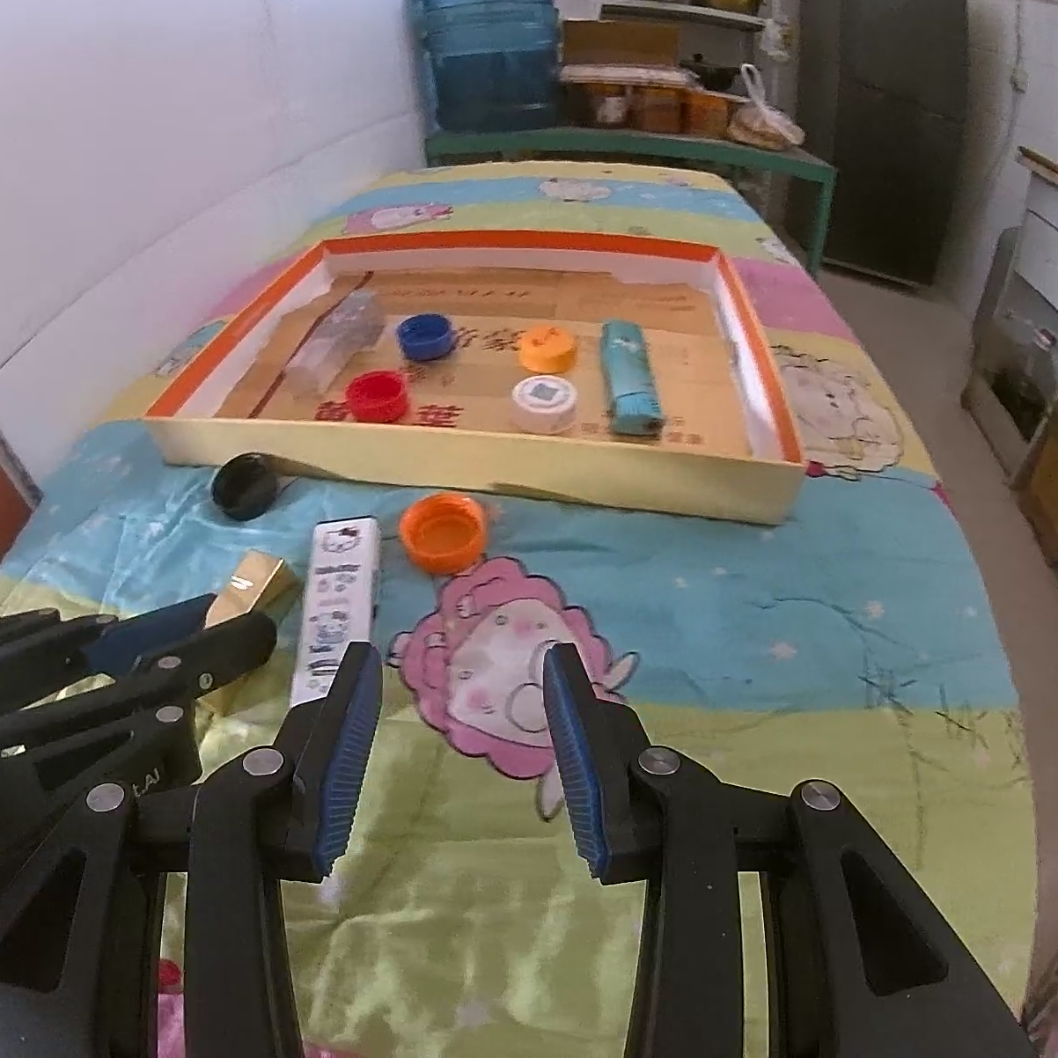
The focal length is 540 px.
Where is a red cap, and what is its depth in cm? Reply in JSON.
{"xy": [376, 396], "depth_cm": 26.9}
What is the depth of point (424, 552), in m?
0.201
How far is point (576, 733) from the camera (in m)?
0.088
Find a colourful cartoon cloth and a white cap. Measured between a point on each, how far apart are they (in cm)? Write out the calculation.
Colourful cartoon cloth: at (830, 642), depth ≈ 15.8 cm
White cap: at (542, 400), depth ≈ 23.7 cm
Gap in the image plane ≈ 13.6 cm
Depth gap = 23.7 - 15.8 = 7.9 cm
Straight-line distance = √(gap in the image plane² + depth gap²) = √(13.6² + 7.9²) = 15.7 cm
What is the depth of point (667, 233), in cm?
41.8
